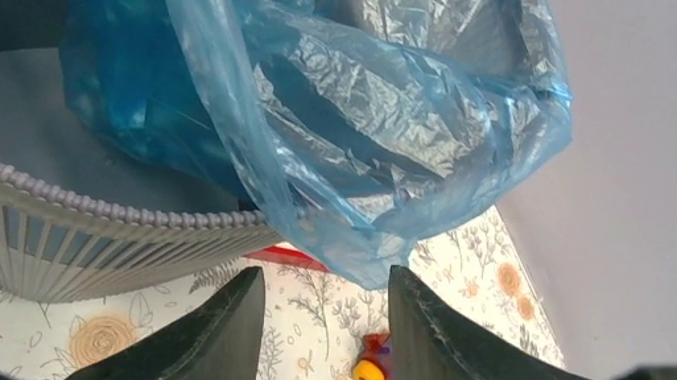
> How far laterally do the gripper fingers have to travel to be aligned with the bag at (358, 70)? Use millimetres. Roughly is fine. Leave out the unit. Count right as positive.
9
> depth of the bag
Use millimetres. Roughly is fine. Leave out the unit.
149
